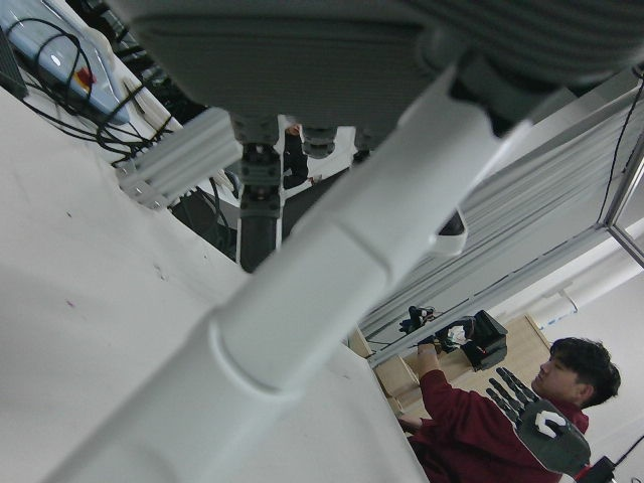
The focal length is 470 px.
Tell me how far into the scene the spot at pixel x=37, y=191 sits, measured from the camera.
379mm
Tell me how far into the scene the spot at pixel x=436, y=208 sits, measured from the camera.
70mm
Tell me how far into the scene the spot at pixel x=433, y=144 sits, measured from the camera.
70mm
Tell me how far into the scene the spot at pixel x=277, y=181 sits, measured from the camera.
192mm
Tell me how far into the scene the spot at pixel x=168, y=164 sits, measured from the camera.
551mm
